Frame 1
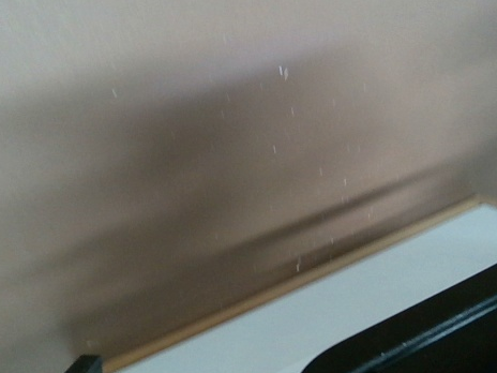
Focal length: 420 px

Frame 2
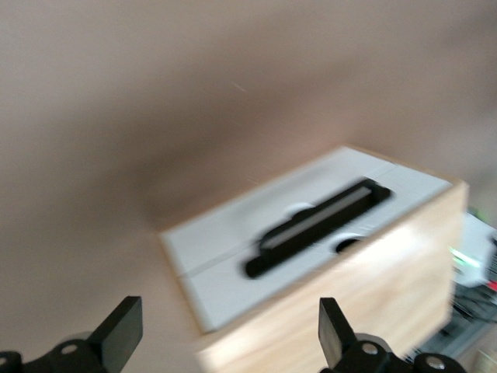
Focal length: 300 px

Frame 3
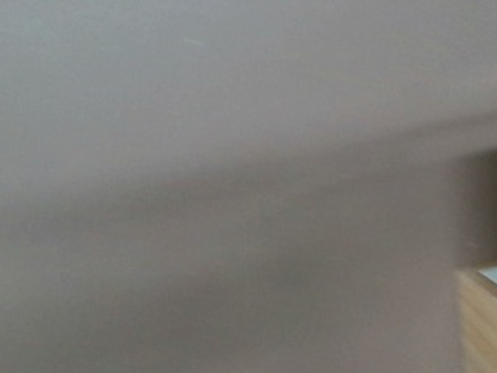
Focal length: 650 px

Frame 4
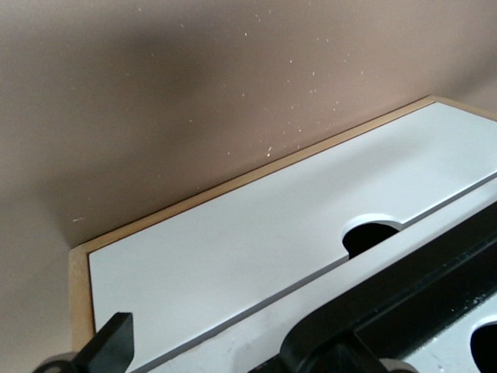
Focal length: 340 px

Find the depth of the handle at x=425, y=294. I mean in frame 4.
The camera is 5.6 in from the handle at x=425, y=294.
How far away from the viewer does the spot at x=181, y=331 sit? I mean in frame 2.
About 19.7 in from the camera.
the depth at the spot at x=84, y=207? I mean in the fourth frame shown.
It's about 9.2 in away.
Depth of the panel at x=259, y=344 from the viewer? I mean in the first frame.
Maybe 10.7 in.
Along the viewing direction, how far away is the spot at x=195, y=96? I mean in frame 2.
Somewhere near 14.8 in.
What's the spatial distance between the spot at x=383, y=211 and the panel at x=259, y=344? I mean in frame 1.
Around 5.7 in, point to point.
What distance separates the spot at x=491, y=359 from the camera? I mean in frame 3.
Roughly 19.0 in from the viewpoint.
